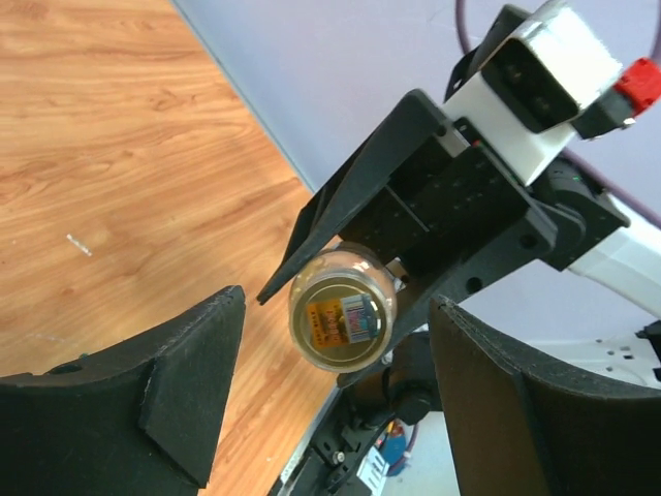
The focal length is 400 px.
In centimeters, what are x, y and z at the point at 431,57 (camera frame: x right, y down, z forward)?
(14.5, -29.9, 61.6)

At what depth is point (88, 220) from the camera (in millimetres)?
383

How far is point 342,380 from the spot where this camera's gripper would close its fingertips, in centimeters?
6.2

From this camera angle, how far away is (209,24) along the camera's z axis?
740 millimetres

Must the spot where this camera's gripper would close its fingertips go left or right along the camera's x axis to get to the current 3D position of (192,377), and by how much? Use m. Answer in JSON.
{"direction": "left", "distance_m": 0.036}

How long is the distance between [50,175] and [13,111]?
7.2 cm

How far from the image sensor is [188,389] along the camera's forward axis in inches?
3.89

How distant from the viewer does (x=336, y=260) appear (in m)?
0.170

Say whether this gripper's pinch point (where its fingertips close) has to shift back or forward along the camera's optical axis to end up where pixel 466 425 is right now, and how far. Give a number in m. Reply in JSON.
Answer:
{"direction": "back", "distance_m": 0.045}

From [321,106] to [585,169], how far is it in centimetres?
51.0

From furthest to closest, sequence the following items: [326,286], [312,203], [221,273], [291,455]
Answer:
[221,273] → [291,455] → [312,203] → [326,286]

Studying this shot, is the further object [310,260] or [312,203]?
[312,203]

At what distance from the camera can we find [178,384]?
3.63 inches

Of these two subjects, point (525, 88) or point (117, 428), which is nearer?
point (117, 428)

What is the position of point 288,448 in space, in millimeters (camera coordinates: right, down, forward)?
(-51, 210, 427)

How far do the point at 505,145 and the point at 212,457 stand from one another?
18.3cm

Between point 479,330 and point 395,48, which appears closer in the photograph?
point 479,330

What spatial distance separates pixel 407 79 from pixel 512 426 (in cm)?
64.9

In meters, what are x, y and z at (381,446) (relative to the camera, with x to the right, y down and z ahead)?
(0.059, 0.258, 0.530)

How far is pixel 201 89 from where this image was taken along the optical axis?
0.605 meters

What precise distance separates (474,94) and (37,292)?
35.4 centimetres

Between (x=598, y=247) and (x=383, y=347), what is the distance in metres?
0.215

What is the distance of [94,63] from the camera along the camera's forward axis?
18.81 inches

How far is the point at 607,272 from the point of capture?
298 mm

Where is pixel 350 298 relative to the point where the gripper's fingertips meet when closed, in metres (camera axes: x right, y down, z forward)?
(0.006, -0.001, 0.003)

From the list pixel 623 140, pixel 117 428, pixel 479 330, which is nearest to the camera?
pixel 117 428

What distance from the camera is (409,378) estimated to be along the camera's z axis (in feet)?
1.411
